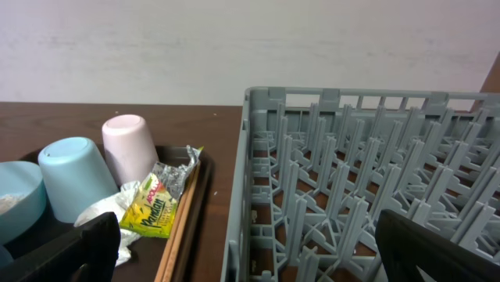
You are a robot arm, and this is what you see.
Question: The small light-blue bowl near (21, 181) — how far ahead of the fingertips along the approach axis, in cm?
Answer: 20.8 cm

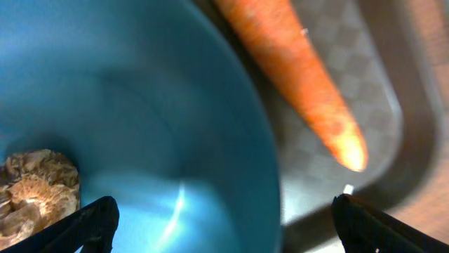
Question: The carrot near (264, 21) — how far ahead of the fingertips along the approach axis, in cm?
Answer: 4.2 cm

